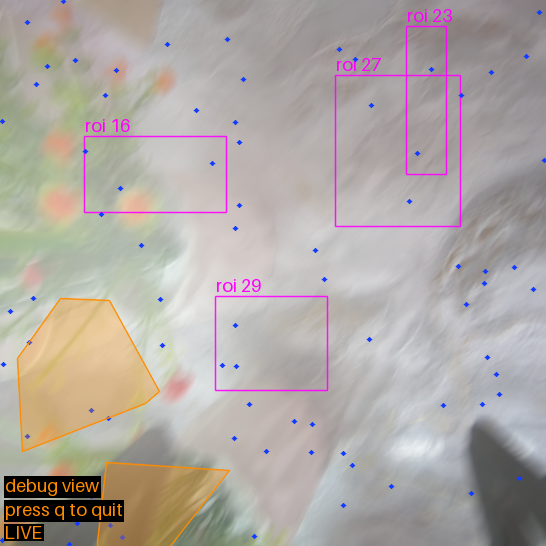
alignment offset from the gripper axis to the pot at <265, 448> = left: 1.1 inches; down: 2.9 inches
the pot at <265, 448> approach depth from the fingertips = 1.9 inches
